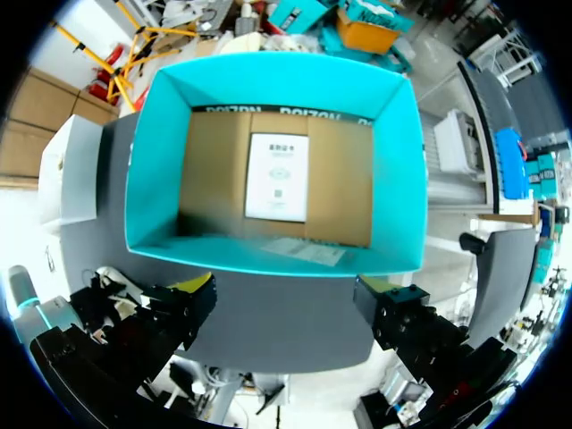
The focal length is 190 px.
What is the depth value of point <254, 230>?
34.3 cm.
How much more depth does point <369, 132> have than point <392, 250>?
7.8 cm.
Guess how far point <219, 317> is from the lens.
34.8 cm.
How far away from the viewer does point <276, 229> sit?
34.3 cm.
